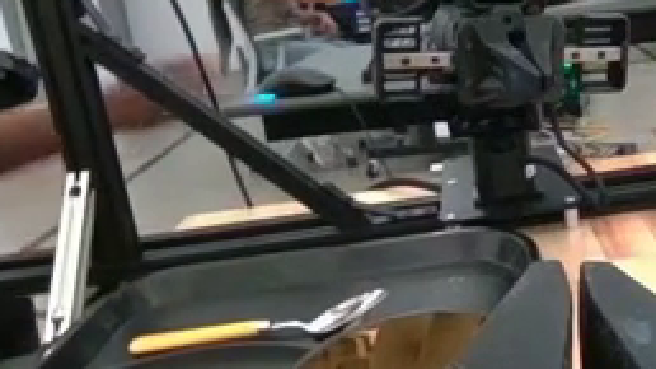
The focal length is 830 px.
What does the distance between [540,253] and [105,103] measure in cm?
41.6

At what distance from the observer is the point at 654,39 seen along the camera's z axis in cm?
112.0

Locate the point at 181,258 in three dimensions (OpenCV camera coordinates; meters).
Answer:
(-0.129, 0.067, 0.811)

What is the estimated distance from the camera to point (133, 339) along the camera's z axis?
0.686 m

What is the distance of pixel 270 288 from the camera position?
0.724 metres

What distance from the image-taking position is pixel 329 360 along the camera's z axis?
325 millimetres

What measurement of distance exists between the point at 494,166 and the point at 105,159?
1.143ft

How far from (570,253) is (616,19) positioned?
19.5 centimetres

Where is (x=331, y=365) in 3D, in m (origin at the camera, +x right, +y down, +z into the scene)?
(0.003, 0.069, 0.325)

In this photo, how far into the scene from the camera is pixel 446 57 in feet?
1.863

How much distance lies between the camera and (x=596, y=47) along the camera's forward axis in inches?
22.50

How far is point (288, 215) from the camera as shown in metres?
0.858

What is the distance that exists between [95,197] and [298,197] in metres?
0.177

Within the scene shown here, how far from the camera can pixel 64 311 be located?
28.70 inches

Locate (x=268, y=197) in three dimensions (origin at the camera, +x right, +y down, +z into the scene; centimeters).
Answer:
(-6.4, 1.4, 101.1)

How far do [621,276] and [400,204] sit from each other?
28.86 inches

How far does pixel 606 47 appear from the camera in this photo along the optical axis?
1.873 feet
